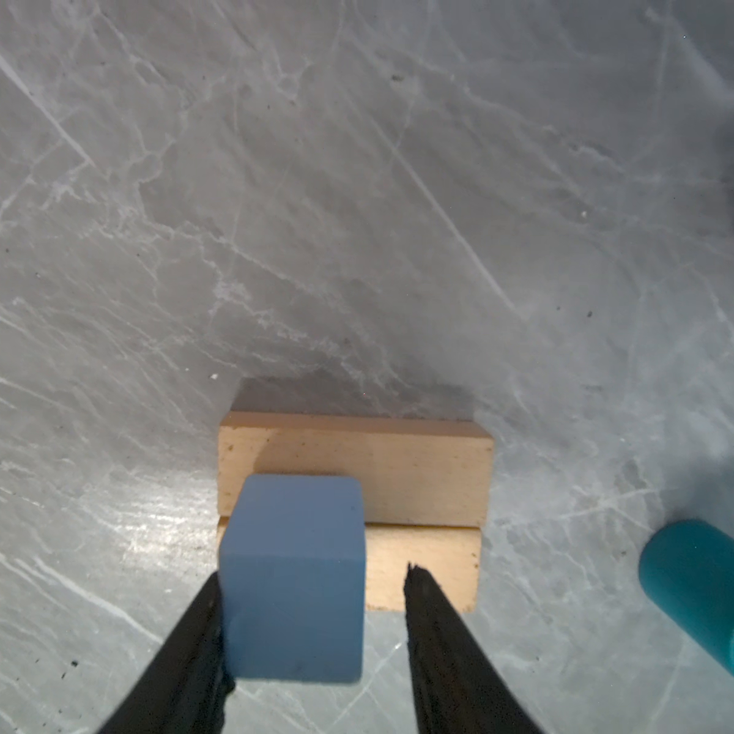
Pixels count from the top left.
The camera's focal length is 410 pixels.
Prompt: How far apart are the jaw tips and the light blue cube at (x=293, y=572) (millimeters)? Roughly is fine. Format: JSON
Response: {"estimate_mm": 19}

